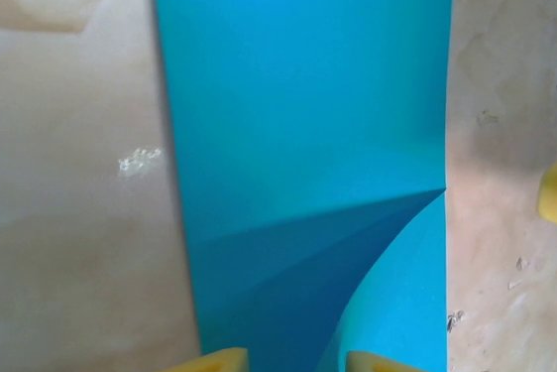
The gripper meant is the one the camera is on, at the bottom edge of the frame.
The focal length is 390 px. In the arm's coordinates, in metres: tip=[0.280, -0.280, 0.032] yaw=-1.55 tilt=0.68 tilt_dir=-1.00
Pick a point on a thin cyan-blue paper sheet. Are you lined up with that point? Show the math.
Thin cyan-blue paper sheet: pixel (306, 88)
Spot straight below the gripper: (263, 344)
Error right in the image ≈ 0.012 m
Error up in the image ≈ 0.070 m
Image right, in the arm's axes = (cos(yaw), sin(yaw)) = (cos(-1.55), sin(-1.55)) = (0.021, -1.000)
Image up, in the arm's axes = (-sin(yaw), cos(yaw)) = (1.000, 0.021)
Move = error right · image right + error up · image up = 0.012 · (0.021, -1.000) + 0.070 · (1.000, 0.021) = (0.070, -0.011) m
Target = tip + move = (0.280, -0.280) + (0.070, -0.011) = (0.350, -0.291) m
Distance to move = √(0.070² + (-0.011)²) = 0.071 m
Lined up (within 0.02 m)? 0.071 ≥ 0.02, so no
